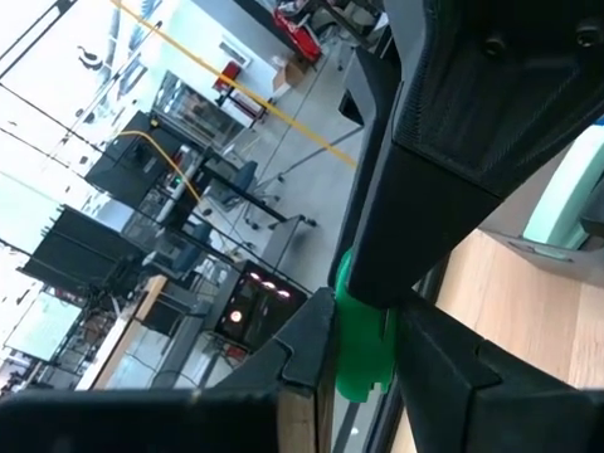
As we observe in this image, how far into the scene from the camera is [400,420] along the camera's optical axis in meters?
0.408

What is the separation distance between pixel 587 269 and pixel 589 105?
27.5cm

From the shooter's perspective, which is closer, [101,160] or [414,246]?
[414,246]

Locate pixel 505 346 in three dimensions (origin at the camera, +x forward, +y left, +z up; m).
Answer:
(0.358, -0.185, -0.109)

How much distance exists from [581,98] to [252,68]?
4558mm

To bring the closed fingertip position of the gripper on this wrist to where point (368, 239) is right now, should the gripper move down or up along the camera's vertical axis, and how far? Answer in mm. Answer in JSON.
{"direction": "up", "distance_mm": 17}

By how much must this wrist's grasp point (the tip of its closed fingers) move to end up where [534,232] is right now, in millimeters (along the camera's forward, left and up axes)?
(240, -190, 15)

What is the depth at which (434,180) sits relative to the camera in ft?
0.258

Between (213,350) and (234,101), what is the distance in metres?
2.490

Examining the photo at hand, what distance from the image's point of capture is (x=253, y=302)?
2359 mm

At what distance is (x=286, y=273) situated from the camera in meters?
2.973

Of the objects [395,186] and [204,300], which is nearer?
[395,186]

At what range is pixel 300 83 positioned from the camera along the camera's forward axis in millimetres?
4364

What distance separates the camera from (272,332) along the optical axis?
238.8cm

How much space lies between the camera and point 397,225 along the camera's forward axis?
8.4 cm

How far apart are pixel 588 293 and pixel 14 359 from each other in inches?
136.05

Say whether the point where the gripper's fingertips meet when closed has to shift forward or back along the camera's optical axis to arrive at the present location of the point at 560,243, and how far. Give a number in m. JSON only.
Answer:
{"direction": "forward", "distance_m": 0.231}

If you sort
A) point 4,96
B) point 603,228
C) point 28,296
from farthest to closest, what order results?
point 4,96 → point 28,296 → point 603,228

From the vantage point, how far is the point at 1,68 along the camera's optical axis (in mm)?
3180

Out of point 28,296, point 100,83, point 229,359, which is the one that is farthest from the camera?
point 100,83

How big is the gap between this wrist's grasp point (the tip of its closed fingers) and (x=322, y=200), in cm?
306.8

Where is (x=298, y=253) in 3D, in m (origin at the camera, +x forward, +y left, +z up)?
(3.031, 0.019, -0.201)

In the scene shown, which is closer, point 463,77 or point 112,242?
point 463,77

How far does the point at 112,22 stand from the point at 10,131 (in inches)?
50.96

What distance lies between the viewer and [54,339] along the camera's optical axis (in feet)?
9.496

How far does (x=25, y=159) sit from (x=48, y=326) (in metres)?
1.266

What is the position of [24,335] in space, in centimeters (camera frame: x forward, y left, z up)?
(283.0, 187.4, -73.8)
